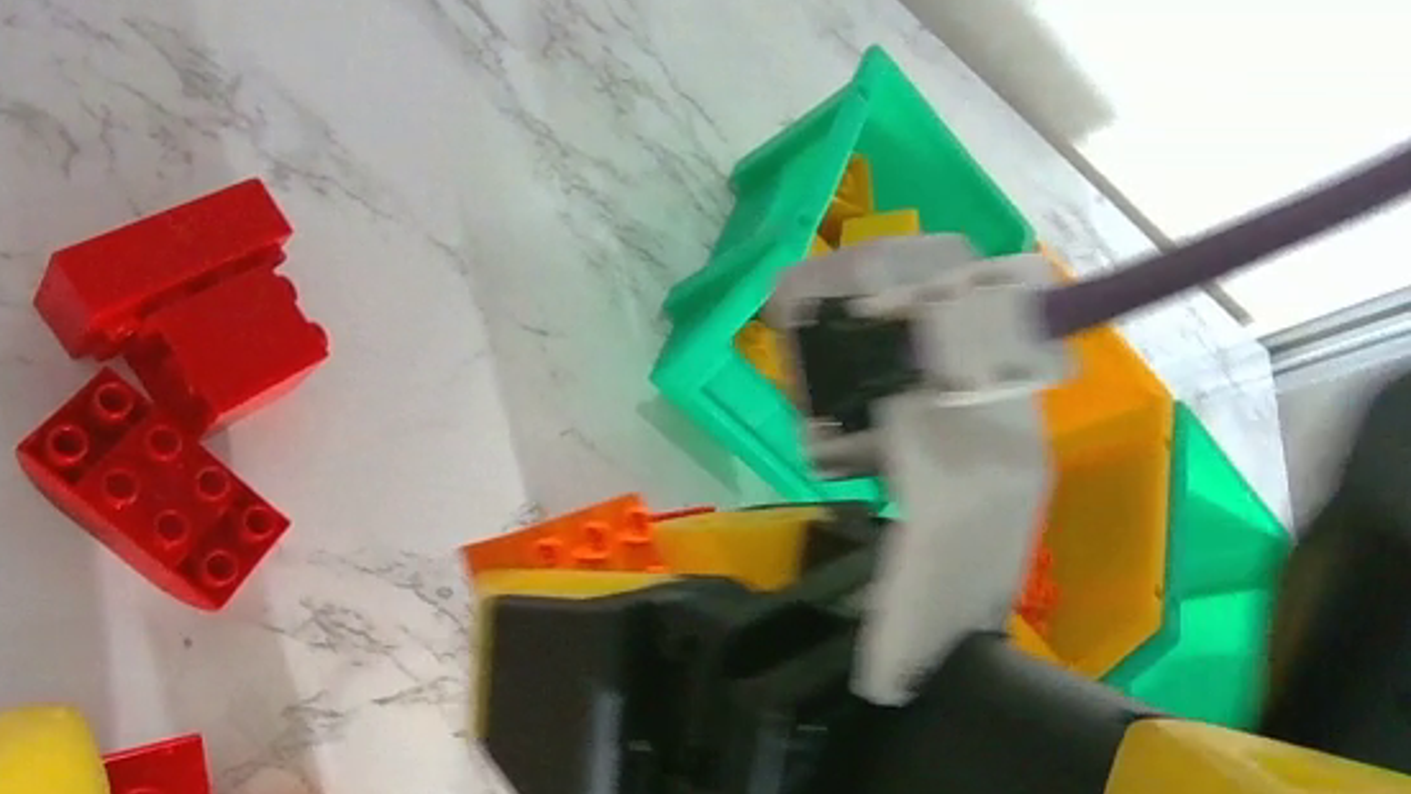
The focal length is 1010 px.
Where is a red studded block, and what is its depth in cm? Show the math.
Location: (111, 457)
Opposite edges: (55, 413), (248, 573)
Size in pixels = √((248 − 55)² + (573 − 413)²) = 251 px
Actual size ≈ 6.2 cm
Depth = focal length × actual size ÷ size in pixels = 1010 × 6.2 ÷ 251 = 24.9 cm
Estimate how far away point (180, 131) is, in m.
0.312
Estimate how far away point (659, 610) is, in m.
0.178
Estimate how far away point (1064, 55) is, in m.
0.659
